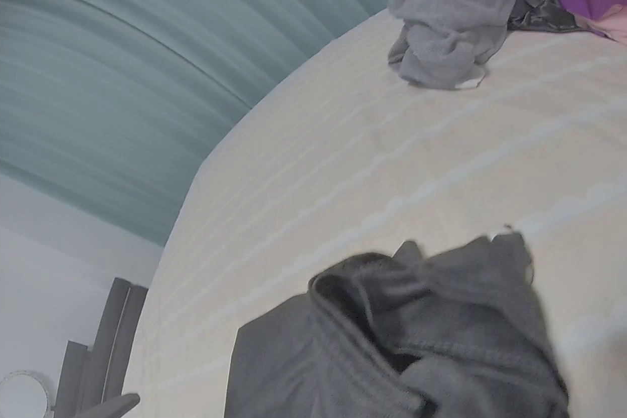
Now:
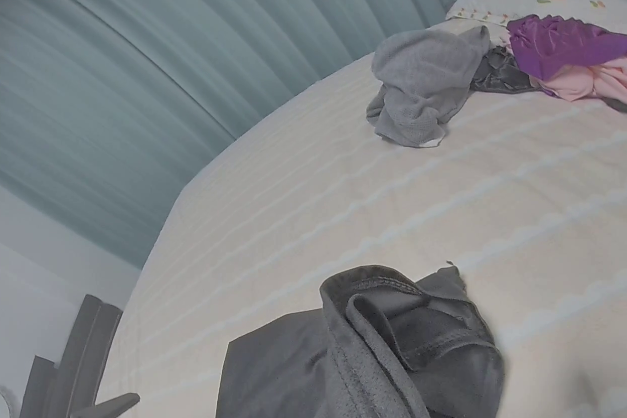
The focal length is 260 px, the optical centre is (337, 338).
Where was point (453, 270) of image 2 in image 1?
[514, 237]
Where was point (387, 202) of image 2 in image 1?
[420, 153]
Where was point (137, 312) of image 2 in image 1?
[158, 294]
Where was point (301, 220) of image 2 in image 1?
[317, 183]
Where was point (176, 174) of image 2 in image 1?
[194, 151]
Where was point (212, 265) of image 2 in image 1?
[226, 241]
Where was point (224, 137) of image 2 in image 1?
[241, 107]
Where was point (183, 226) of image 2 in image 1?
[201, 202]
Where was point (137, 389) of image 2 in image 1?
[155, 377]
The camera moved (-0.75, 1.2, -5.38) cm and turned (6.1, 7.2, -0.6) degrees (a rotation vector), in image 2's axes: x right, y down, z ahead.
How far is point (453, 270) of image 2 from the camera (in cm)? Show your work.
Match in image 1: (514, 237)
Lens distortion: too large to triangulate
Depth by eye ≈ 20.9 cm
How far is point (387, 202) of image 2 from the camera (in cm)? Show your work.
Match in image 1: (420, 153)
Lens distortion: too large to triangulate
Depth by eye ≈ 29.0 cm
